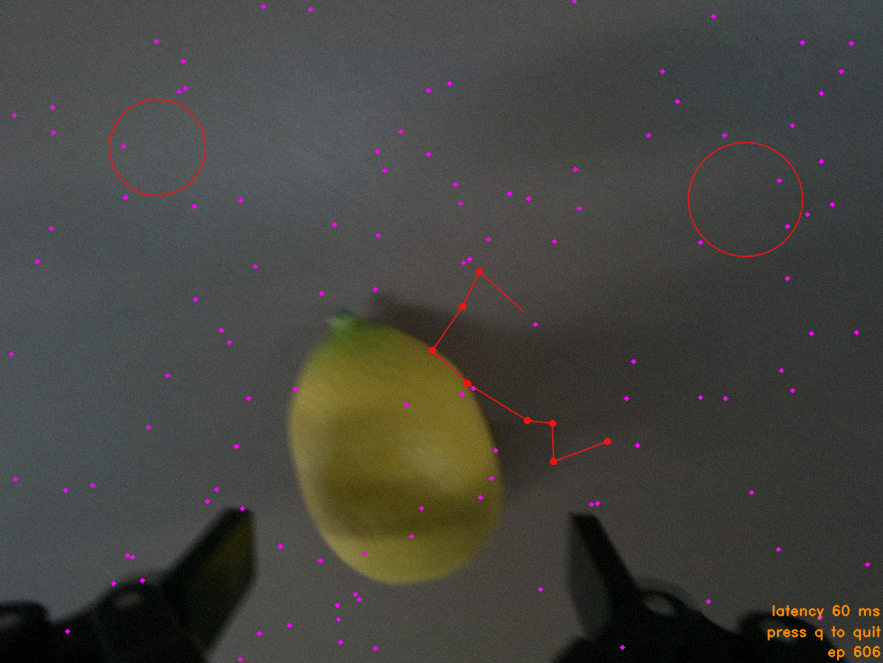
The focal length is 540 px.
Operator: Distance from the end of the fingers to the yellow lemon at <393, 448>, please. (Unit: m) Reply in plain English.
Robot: Distance from the claw tips to the yellow lemon at <393, 448> is estimated at 0.035 metres.
